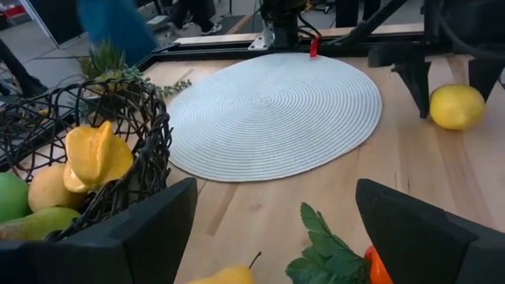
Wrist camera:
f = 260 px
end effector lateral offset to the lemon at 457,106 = right by 24 cm
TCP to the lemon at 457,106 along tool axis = 21 cm
